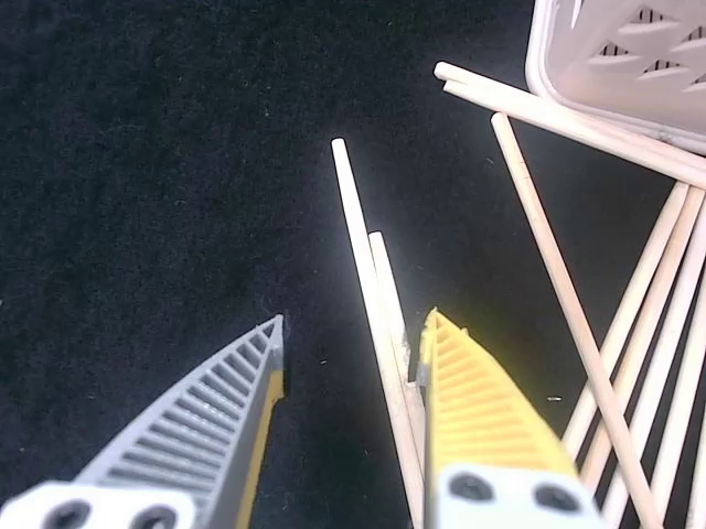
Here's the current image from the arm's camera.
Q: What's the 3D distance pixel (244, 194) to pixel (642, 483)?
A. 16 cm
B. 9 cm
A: A.
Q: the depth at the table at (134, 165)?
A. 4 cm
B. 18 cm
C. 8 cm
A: B.
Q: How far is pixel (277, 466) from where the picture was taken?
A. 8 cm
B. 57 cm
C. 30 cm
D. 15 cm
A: D.
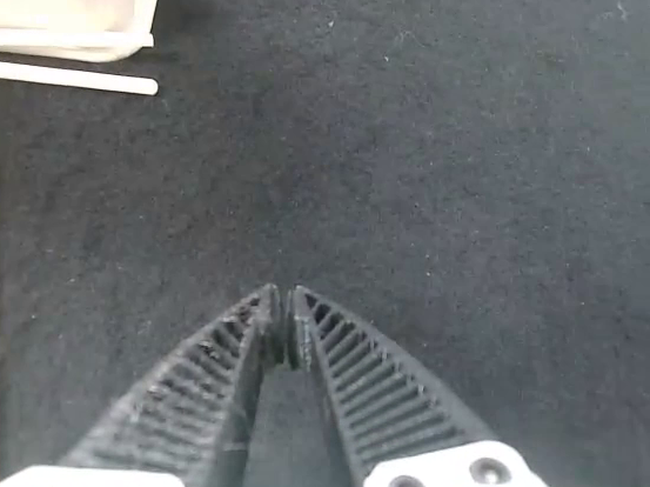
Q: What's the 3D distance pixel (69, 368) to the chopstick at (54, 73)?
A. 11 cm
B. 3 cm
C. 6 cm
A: A.
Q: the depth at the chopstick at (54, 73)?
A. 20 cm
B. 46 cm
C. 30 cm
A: A.
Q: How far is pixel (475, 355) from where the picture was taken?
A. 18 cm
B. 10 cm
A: A.
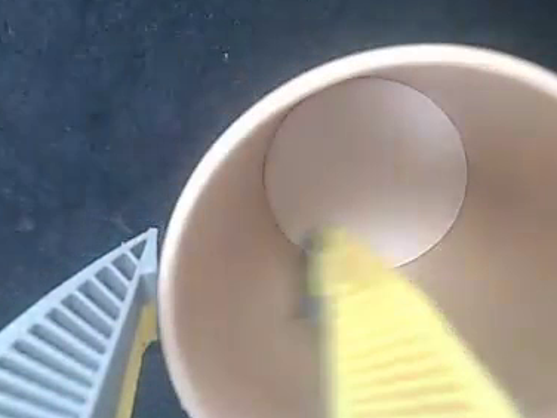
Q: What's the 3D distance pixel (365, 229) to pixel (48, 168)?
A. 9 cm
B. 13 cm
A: A.
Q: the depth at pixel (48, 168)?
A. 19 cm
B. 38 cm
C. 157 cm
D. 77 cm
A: A.
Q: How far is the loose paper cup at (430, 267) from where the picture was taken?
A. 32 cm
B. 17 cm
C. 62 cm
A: B.
